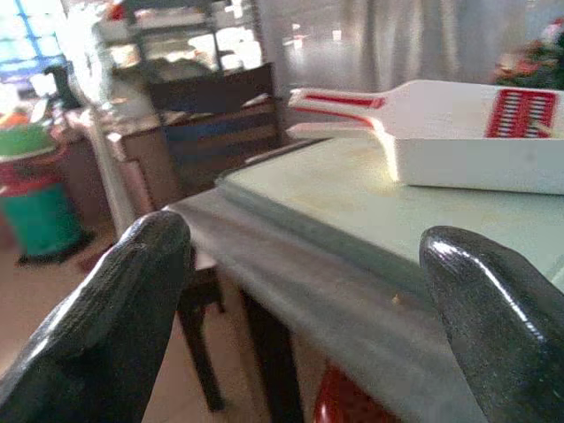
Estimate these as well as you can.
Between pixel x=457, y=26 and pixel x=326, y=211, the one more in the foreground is pixel x=326, y=211.
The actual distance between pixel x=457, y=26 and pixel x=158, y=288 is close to 33.0 inches.
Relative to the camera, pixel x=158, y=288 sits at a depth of 3.1 inches.
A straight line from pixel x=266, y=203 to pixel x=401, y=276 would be 6.2 inches long.
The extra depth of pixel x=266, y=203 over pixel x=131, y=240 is 10.8 inches.
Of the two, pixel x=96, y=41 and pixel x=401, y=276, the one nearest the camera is pixel x=401, y=276.
